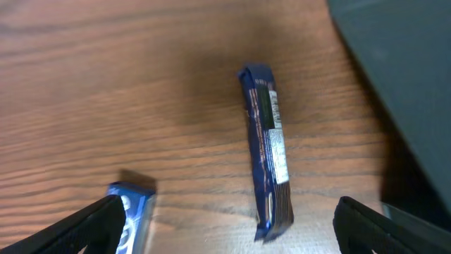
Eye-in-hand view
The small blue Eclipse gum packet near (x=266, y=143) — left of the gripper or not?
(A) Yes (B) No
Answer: B
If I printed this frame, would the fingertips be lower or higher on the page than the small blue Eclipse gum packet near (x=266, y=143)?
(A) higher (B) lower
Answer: B
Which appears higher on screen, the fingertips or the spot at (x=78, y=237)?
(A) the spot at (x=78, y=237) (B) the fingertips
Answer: B
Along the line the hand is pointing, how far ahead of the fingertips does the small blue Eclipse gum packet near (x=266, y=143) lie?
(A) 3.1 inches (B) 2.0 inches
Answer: A
